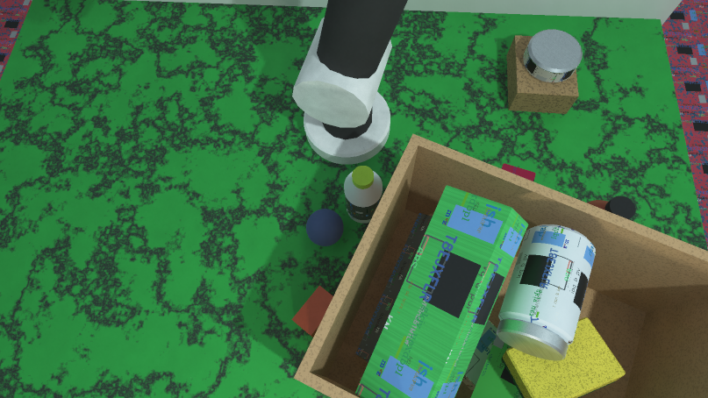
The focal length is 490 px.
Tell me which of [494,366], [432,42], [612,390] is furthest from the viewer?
[432,42]

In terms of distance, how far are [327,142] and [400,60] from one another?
22.4 cm

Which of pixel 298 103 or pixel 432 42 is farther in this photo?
pixel 432 42

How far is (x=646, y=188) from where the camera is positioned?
0.778 metres

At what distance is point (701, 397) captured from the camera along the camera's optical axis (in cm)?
51.4

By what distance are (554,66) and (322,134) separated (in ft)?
1.243

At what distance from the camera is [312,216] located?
2.381 feet

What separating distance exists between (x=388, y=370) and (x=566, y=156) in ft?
1.656

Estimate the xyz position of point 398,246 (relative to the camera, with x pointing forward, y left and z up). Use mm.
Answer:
(752, -68, -73)

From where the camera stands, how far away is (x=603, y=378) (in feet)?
1.724

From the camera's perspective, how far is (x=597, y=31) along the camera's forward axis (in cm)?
89.2

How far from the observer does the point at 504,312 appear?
518mm

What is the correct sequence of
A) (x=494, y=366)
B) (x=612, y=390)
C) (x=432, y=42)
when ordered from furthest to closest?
(x=432, y=42) → (x=612, y=390) → (x=494, y=366)

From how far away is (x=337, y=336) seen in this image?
592 mm

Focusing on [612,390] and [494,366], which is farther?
[612,390]

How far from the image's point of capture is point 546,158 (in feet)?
2.633

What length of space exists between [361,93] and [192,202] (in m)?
0.345

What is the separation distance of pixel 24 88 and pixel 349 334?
2.395 ft

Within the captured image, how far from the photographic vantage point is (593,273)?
670 mm

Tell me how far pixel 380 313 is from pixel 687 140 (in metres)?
1.705

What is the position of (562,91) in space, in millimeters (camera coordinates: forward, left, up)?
(784, -335, 173)

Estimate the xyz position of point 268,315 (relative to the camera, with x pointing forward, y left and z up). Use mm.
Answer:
(723, 127, -171)
